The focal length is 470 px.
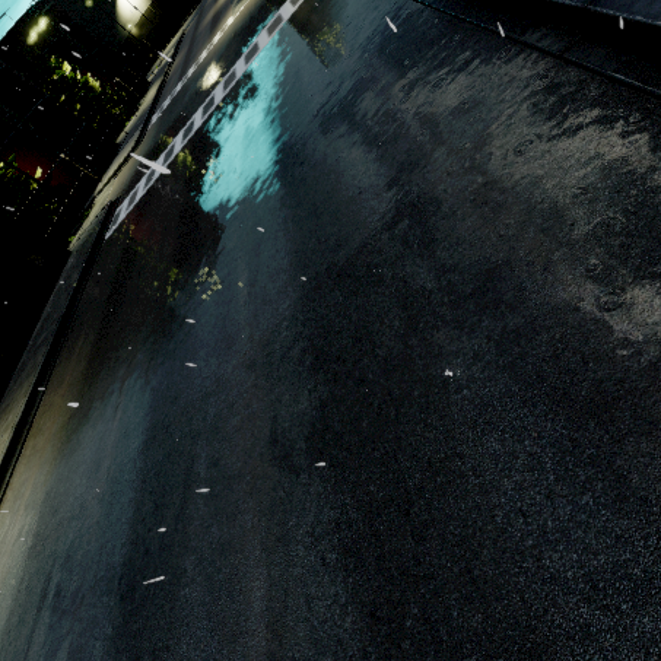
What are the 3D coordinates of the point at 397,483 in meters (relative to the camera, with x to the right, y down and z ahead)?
(0.56, 1.25, 3.87)

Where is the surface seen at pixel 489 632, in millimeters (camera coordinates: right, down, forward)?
(972, 1829, 2880)

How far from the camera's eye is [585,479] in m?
2.86

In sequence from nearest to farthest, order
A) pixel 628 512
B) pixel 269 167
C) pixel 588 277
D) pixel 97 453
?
pixel 628 512 → pixel 588 277 → pixel 97 453 → pixel 269 167

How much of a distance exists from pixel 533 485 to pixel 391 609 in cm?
136

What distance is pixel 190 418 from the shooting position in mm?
7078

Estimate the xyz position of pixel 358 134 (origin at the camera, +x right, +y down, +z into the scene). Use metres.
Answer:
(0.47, -3.27, 7.61)

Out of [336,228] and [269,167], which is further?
[269,167]

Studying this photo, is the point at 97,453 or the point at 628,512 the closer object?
the point at 628,512

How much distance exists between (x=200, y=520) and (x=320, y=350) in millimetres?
2417

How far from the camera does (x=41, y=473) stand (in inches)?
434

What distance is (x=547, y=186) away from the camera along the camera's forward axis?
13.6 ft

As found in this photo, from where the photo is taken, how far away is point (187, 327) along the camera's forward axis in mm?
8926

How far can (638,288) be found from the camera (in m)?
3.14

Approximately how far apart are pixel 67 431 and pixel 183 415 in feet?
18.0

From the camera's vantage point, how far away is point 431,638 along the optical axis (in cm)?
312

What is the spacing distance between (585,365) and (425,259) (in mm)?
2160

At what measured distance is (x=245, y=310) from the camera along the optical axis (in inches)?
295

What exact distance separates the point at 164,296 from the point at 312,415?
7.08m

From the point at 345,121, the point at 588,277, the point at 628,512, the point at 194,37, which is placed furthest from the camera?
the point at 194,37

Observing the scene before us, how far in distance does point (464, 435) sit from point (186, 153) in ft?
56.9

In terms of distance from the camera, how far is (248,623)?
4349mm

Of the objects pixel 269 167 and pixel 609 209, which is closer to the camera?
pixel 609 209
